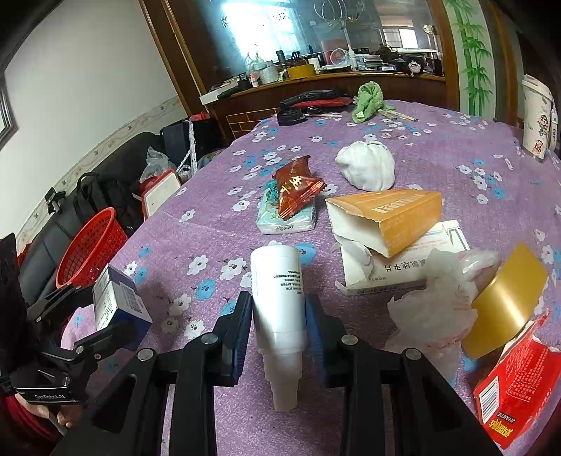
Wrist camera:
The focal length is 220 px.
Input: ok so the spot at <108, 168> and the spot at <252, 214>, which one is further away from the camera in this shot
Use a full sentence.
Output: Looking at the spot at <108, 168> and the spot at <252, 214>, the one further back is the spot at <108, 168>.
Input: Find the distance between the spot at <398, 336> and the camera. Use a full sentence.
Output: The distance from the camera to the spot at <398, 336> comes out to 0.110m.
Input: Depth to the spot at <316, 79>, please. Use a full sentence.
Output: The depth at the spot at <316, 79> is 0.612m.
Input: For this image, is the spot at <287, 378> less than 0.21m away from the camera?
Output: yes
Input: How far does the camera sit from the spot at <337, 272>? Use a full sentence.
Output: From the lens, the spot at <337, 272> is about 0.164m away.
